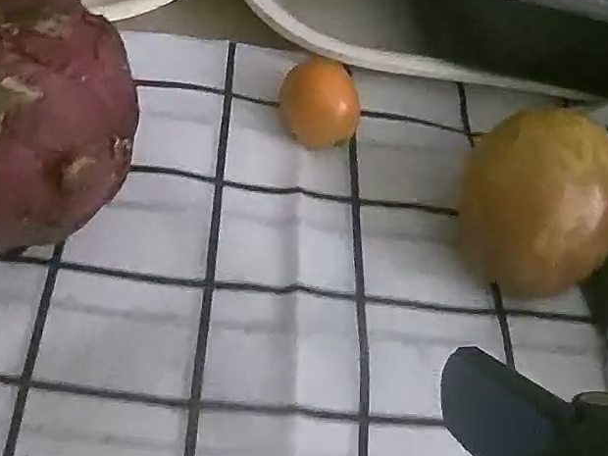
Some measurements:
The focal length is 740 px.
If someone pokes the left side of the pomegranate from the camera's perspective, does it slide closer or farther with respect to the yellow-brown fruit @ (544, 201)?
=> Closer
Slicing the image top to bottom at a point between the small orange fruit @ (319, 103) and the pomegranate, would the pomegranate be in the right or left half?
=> Left
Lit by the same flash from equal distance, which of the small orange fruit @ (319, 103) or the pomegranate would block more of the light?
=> The pomegranate
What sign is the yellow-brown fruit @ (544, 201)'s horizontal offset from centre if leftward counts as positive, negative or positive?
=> Negative
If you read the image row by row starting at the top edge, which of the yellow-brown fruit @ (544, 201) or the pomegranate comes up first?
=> The pomegranate
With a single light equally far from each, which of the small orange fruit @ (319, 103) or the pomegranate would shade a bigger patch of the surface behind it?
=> The pomegranate
